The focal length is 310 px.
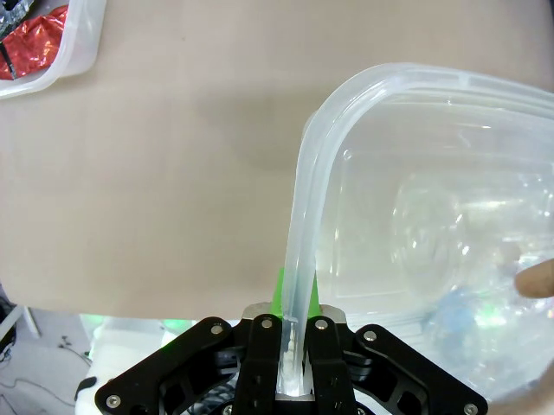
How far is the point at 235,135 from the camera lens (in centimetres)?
32.0

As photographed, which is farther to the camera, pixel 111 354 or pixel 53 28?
pixel 111 354

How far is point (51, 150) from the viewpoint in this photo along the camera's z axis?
299mm

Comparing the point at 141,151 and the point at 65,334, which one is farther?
the point at 65,334

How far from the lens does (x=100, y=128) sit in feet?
0.984

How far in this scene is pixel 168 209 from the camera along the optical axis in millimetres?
339

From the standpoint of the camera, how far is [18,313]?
50.83 inches

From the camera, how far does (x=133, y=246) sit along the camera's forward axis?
1.147ft

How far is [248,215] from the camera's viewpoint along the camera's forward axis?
351 millimetres

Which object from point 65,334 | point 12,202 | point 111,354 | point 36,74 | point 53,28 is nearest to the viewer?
point 53,28

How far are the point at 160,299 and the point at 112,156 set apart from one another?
7.44 inches

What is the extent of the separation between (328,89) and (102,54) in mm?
250

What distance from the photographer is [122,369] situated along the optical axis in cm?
40.8

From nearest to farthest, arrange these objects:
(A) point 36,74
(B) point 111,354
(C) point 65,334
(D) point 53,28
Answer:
(D) point 53,28
(A) point 36,74
(B) point 111,354
(C) point 65,334

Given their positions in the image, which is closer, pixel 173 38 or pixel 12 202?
pixel 173 38

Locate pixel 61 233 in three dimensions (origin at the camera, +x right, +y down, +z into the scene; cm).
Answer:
(-27.4, 2.7, 33.3)

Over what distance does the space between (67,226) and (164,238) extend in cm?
13.2

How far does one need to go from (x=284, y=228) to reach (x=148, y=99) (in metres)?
0.208

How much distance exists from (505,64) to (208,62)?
0.392 m

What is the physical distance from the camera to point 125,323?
0.490 metres

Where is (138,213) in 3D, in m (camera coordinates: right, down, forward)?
(-0.158, 0.002, 0.337)

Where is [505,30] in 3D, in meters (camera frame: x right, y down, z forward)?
(0.321, -0.254, 0.300)

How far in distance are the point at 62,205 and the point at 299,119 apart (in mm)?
299
